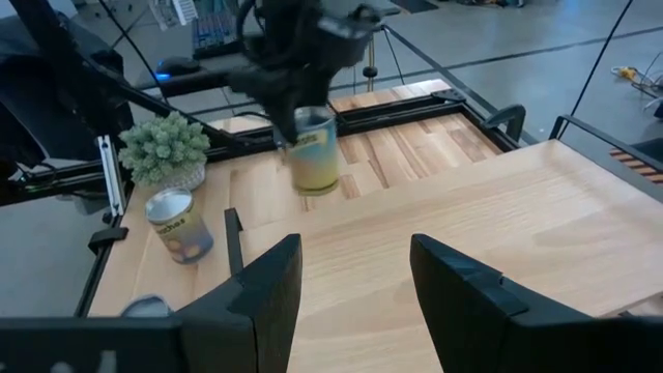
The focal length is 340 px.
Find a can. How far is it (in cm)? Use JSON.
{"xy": [171, 213], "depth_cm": 46.4}
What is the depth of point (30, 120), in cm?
130.1
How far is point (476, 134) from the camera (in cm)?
70.4
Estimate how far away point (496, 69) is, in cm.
299.7
